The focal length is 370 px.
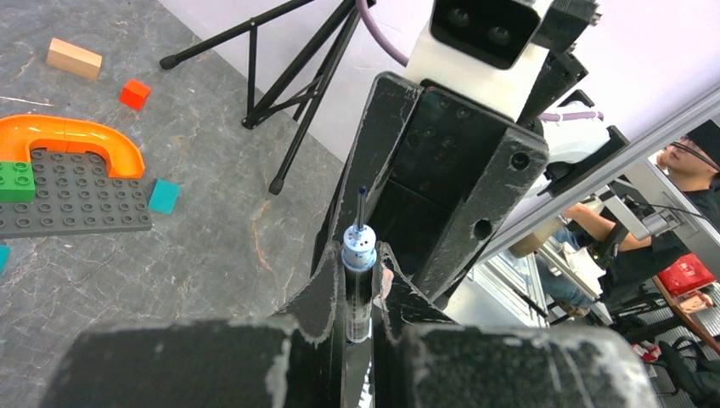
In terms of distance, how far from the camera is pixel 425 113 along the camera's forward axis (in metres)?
0.167

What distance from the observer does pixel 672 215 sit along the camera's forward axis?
30.08 inches

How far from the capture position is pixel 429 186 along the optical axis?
181 millimetres

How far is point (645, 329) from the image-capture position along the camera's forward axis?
302.6 cm

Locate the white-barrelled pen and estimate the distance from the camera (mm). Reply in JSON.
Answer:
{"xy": [358, 255], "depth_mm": 112}

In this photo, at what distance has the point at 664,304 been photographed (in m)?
3.087

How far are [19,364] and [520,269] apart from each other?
40.24 inches

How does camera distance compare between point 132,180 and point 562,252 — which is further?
point 562,252

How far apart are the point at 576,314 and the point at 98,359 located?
1.892 m

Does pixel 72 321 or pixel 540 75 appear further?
pixel 72 321

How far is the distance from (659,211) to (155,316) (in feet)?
3.091

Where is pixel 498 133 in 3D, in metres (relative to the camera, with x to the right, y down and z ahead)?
(0.059, -0.031, 0.162)

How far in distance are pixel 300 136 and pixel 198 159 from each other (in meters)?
0.145

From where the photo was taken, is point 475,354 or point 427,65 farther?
point 427,65

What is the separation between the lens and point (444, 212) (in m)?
0.183

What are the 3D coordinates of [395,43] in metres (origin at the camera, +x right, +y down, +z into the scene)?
(0.052, -0.287, 0.651)

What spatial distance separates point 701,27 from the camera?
552 millimetres

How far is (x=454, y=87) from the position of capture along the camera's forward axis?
0.547ft
